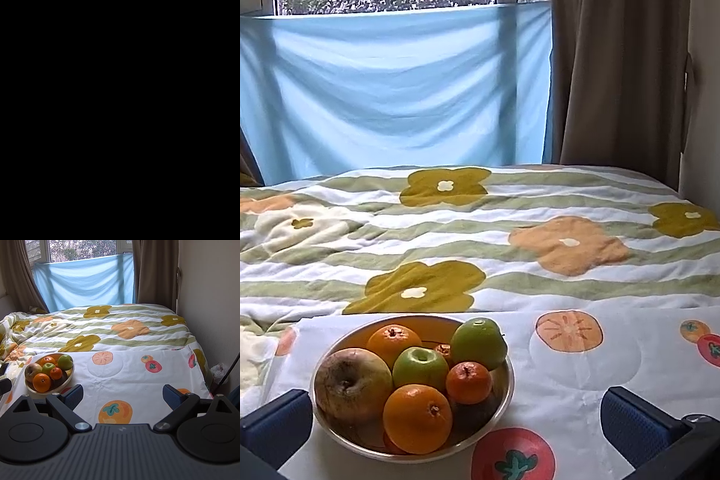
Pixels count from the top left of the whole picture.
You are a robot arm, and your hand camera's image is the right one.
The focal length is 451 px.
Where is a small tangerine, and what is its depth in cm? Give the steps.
Location: (468, 382)
Opposite edges: (445, 383), (492, 383)
Apparent size = 492 - 445 = 47 px
Actual size ≈ 4.0 cm
Distance from the camera = focal length * actual size / apparent size = 451 * 4.0 / 47 = 38.4 cm
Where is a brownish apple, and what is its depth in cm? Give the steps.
Location: (353, 383)
Opposite edges: (338, 421), (367, 349)
Apparent size = sqrt((367 - 338)^2 + (421 - 349)^2) = 78 px
Actual size ≈ 7.0 cm
Distance from the camera = focal length * actual size / apparent size = 451 * 7.0 / 78 = 40.5 cm
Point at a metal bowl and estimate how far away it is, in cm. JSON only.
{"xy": [501, 395], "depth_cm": 41.5}
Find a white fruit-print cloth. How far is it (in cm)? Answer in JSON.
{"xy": [615, 362], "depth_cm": 48.6}
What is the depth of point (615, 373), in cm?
46.9
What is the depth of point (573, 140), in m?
1.564
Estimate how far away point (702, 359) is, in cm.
47.7
